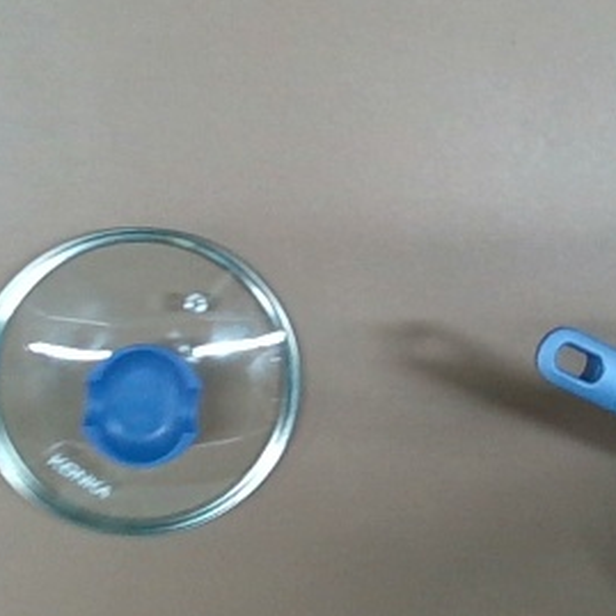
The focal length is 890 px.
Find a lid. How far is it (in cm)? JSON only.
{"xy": [136, 367], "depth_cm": 43.9}
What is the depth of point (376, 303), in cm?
51.8
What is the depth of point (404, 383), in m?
0.530
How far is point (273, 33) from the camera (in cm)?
47.8
